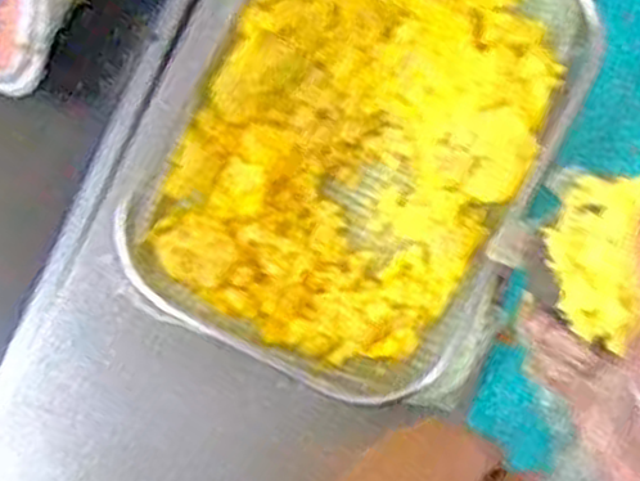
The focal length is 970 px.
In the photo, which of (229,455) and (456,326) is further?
(229,455)

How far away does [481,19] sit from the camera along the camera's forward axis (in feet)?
1.936

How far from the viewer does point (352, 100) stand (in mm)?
608

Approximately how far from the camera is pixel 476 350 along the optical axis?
0.579 metres

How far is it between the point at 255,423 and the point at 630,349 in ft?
1.034

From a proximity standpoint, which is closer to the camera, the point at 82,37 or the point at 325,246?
the point at 325,246

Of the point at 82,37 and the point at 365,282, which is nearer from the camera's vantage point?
the point at 365,282

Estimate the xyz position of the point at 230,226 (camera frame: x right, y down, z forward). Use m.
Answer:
(-0.053, -0.008, 0.596)

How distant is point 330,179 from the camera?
61.0 centimetres

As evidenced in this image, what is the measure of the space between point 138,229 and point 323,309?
11.9 centimetres

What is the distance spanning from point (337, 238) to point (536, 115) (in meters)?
0.147

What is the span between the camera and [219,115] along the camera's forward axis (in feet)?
1.963

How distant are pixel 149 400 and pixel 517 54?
32.4 centimetres

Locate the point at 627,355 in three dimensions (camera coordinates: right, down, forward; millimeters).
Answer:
(124, 46, 383)

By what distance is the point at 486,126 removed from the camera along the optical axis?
0.595 m

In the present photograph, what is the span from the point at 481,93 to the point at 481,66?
17 mm

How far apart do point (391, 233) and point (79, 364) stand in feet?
0.714

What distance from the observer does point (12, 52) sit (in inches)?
24.51

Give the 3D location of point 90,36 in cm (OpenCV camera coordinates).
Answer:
(-15.4, -13.8, 66.8)

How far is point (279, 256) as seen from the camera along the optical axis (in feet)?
1.949

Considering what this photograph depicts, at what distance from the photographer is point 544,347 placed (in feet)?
1.348
